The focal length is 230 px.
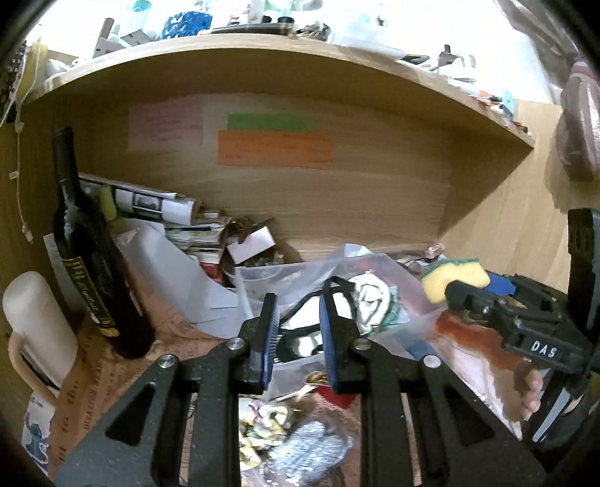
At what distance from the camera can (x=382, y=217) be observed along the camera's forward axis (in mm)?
477

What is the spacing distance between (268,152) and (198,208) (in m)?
0.152

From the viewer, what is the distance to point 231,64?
0.554ft

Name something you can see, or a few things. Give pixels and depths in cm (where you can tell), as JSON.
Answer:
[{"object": "white crumpled cloth", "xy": [369, 304], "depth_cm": 29.8}, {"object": "bin", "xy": [263, 274], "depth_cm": 32.0}, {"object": "black strap", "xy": [300, 330], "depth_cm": 25.3}, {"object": "cream-and-yellow patterned cloth", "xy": [263, 420], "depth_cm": 16.8}, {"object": "dark wine bottle", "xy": [90, 270]}, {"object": "gold frill", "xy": [317, 378], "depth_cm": 18.4}]

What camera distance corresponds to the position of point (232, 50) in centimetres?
13.0

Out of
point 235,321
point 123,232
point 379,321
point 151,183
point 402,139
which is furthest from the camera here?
point 402,139

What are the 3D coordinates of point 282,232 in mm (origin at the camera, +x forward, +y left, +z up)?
(447, 33, 18)

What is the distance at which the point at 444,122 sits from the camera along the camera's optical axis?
0.332m

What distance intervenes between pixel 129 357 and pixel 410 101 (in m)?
0.519

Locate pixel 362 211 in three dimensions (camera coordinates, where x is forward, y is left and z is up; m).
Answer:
(0.462, -0.130, 0.063)

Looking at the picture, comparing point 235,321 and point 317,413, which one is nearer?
point 317,413

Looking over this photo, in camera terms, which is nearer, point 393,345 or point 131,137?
point 393,345

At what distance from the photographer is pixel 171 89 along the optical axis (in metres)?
0.243

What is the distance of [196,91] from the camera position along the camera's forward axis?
280 millimetres

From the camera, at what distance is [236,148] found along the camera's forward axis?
1.181ft

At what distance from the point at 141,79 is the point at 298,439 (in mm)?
405

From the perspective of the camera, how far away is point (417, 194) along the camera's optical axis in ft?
1.535

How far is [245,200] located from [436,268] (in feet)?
1.101
